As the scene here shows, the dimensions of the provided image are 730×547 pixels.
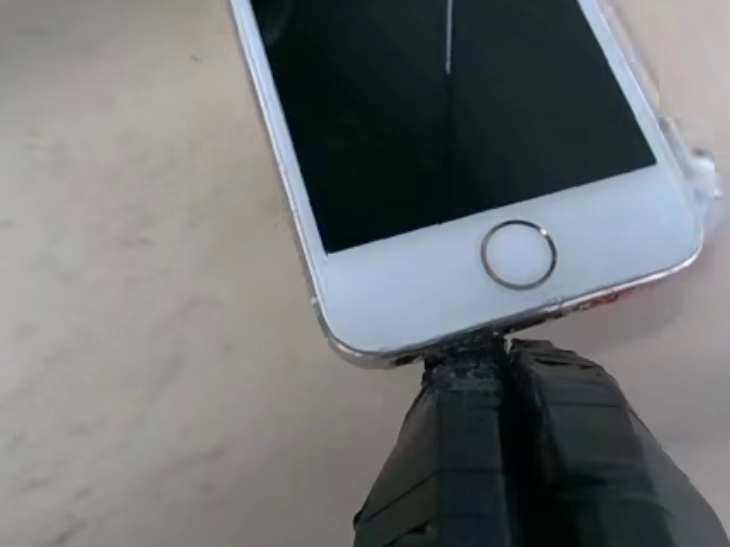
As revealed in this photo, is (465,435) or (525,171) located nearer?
(465,435)

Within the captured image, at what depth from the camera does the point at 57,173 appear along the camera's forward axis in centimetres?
12.0

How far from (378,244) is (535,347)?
1.07 inches

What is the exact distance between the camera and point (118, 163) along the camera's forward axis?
12.1 cm

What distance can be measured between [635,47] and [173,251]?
0.091 m

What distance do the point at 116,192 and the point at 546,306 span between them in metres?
0.074

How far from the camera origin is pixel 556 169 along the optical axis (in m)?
0.104

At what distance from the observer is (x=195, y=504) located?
0.104 m

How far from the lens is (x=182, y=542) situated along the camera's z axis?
0.102 meters

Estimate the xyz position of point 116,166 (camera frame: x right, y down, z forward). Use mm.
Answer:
(-42, -18, 121)

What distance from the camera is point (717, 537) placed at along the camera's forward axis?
59 millimetres

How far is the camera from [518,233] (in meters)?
0.100

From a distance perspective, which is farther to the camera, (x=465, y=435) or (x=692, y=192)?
(x=692, y=192)

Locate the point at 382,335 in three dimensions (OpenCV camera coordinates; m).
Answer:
(0.003, 0.009, 0.096)

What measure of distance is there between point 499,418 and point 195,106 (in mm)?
80

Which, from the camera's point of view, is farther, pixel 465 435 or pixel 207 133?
pixel 207 133

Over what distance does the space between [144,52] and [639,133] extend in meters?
0.086

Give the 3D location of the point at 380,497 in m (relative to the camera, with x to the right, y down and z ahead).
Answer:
(0.002, 0.023, 0.068)

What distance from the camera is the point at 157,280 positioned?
115 mm

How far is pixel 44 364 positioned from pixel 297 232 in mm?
46

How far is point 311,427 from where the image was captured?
0.351 ft
